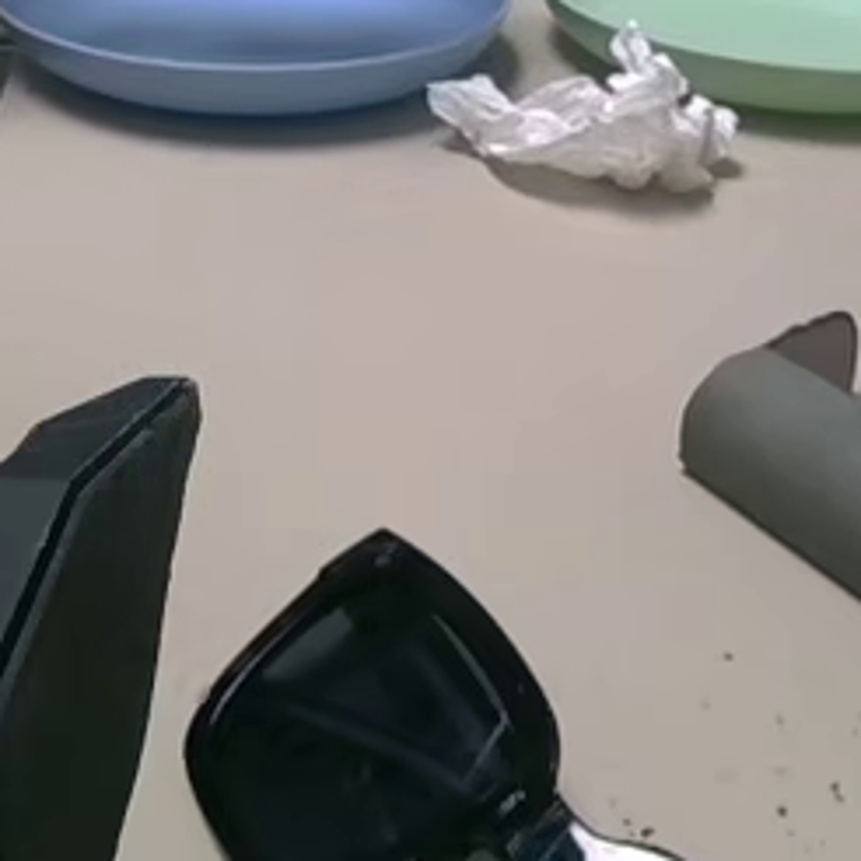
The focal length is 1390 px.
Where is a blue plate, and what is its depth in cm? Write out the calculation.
Location: (229, 12)
Edge pixels: (1, 15), (505, 15)
Apparent size = 505 − 1 = 504 px
True size ≈ 17.9 cm
Distance from the camera = focal length × true size / apparent size = 1390 × 17.9 / 504 = 49.4 cm
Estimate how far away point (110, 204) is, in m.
0.382
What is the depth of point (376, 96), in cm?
44.9
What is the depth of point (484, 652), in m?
0.213
